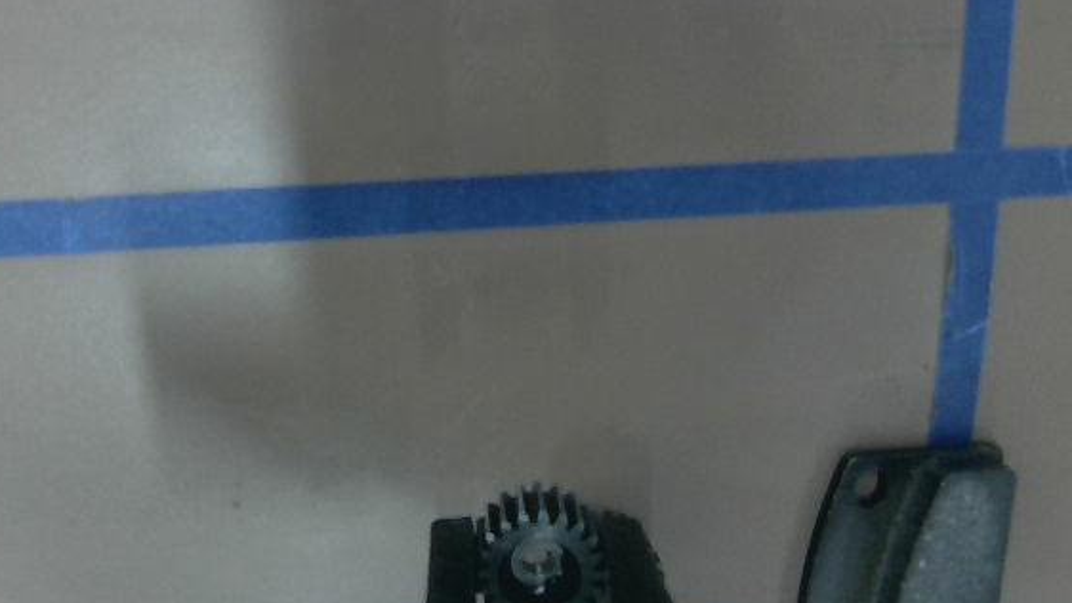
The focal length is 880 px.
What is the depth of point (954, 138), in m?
0.171
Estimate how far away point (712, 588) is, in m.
0.187
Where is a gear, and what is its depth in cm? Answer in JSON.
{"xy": [540, 569], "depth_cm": 15.7}
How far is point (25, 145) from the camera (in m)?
0.150
